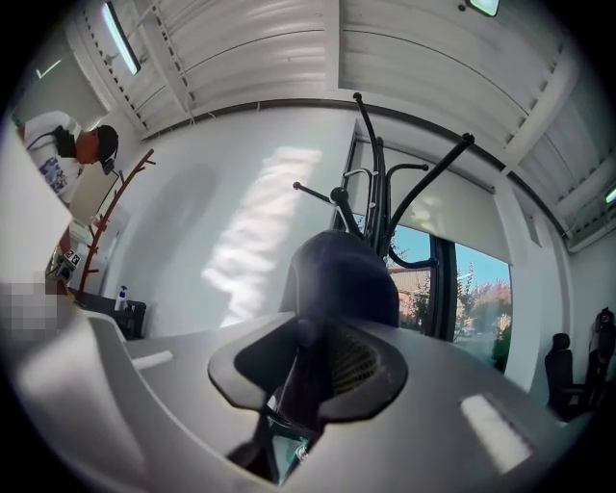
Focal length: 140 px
(1) From where the camera is, is pixel x=283, y=186 the more distant one compared to pixel x=285, y=266? Write 1 for yes and 0 for no.
Solution: 1
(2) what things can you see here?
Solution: a black coat rack, a red branching stand, a person in a white top, a pump bottle, a window, some black chairs and ceiling lights.
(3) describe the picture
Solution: a fisheye view from a gripper over a grey surface in a bright white room, with a black coat rack by a window and a person leaning in on the left.
(4) what is distance of pixel x=437, y=268 to the camera
Solution: 0.709 m.
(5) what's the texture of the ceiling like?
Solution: ridged white panels with beams
(6) quick q: the point near x=341, y=273 under 0.04 m from the cam? Write 1 for yes and 0 for no.
Solution: 0
